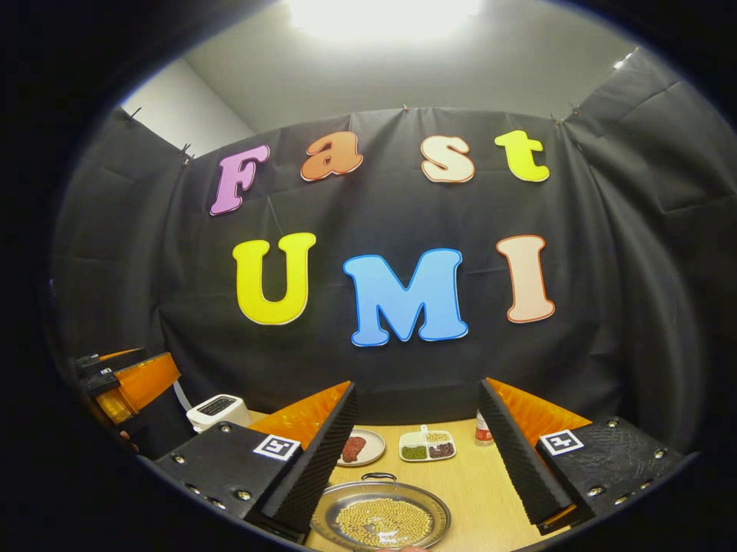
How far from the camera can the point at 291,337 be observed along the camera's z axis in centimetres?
72.7

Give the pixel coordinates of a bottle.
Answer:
(484,431)

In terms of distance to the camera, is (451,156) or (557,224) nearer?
(557,224)

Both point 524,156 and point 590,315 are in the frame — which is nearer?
point 590,315

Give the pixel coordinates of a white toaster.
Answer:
(216, 410)

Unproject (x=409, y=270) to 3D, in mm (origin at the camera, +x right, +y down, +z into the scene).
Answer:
(119, -19, 705)

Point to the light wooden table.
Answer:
(473,491)

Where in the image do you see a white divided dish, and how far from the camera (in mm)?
(427, 446), 511 mm

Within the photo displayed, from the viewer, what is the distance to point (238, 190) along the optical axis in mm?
840

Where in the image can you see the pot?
(381, 521)

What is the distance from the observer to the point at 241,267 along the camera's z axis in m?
0.779

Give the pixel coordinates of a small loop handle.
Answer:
[379, 475]

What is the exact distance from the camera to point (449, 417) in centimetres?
63.5

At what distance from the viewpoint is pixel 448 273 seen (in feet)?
2.234

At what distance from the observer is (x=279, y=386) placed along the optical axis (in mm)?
720

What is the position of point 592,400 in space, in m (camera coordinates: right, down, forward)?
(0.723, 0.486, 0.454)

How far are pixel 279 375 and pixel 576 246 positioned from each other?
1.117 m

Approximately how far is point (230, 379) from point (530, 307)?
1.073 m

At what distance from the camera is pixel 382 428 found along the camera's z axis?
0.659 m

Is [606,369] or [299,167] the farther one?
[299,167]

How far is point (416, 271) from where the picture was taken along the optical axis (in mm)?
700

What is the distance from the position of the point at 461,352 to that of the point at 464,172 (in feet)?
2.212

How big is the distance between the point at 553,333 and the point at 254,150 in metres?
1.395
